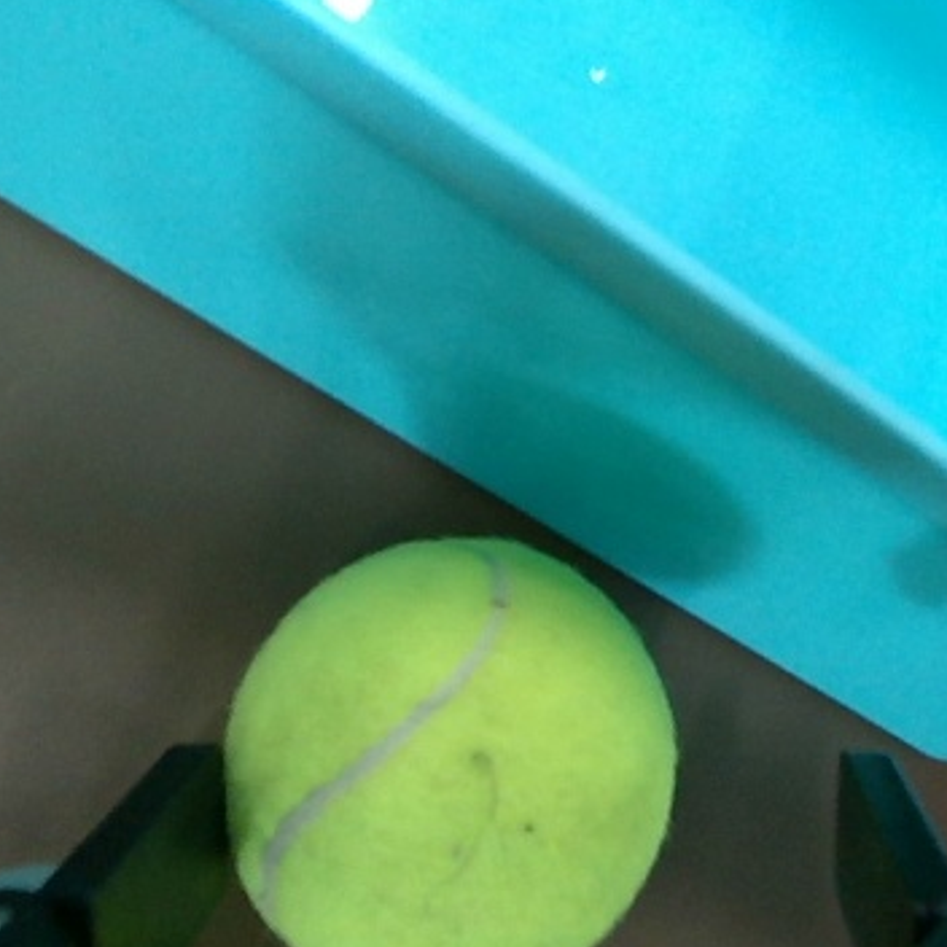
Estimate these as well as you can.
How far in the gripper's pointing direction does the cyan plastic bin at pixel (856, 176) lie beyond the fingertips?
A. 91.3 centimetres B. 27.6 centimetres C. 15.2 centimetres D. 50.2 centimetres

C.

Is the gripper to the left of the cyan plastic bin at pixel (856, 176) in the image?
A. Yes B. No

A.

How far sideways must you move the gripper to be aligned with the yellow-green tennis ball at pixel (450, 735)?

Left: 1.0 centimetres

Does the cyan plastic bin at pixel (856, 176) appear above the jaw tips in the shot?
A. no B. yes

B.

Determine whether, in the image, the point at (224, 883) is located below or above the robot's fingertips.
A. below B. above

A.

